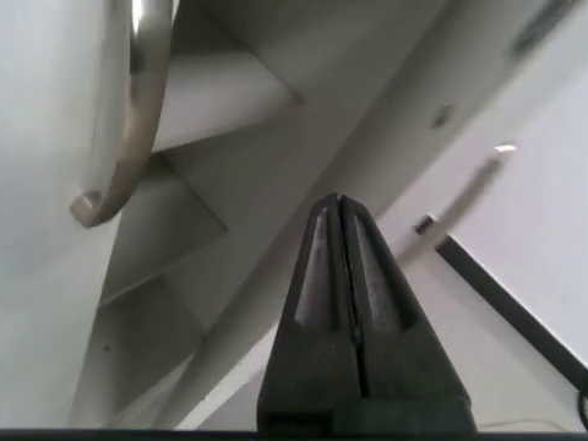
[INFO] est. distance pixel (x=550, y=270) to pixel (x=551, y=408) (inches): 13.6
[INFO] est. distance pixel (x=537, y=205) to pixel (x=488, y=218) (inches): 4.6
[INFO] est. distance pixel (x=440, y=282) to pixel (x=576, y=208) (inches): 14.7
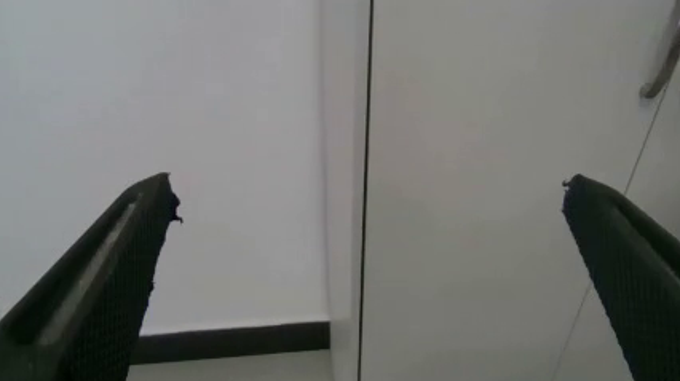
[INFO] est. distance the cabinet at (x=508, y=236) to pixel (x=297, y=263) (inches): 14.1
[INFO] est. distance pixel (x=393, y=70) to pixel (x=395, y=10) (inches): 1.4
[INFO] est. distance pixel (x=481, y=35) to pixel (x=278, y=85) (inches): 11.9
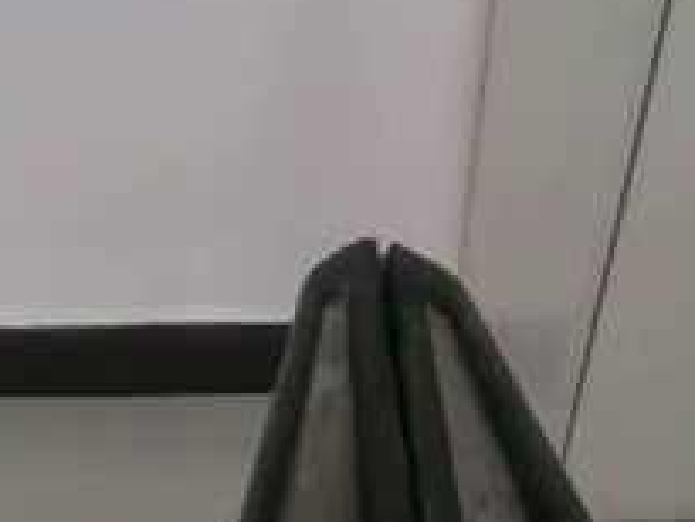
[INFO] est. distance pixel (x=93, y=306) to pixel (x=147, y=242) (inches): 2.4
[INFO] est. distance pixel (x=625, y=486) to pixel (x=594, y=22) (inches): 9.8
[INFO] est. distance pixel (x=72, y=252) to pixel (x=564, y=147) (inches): 14.7
